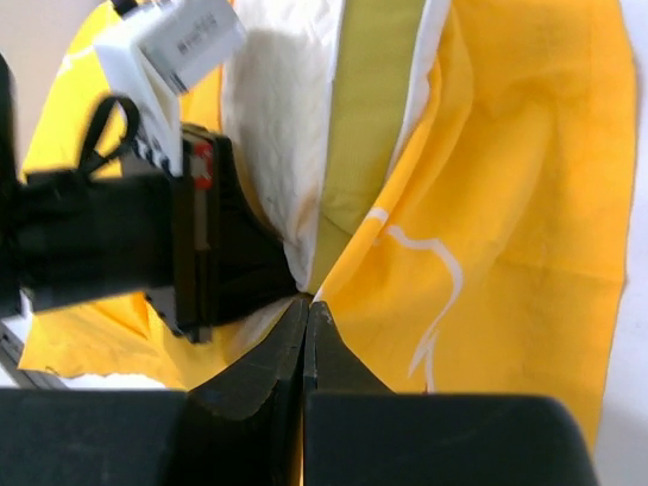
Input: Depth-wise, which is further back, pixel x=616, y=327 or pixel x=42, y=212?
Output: Pixel x=616, y=327
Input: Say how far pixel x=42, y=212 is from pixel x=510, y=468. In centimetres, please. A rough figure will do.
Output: ~19cm
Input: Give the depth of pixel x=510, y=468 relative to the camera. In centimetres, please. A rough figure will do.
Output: ~3cm
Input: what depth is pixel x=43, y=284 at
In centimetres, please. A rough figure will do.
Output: ~18cm
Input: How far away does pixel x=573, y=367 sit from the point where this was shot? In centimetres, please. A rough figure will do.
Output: ~25cm
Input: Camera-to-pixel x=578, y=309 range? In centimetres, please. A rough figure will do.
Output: ~25cm
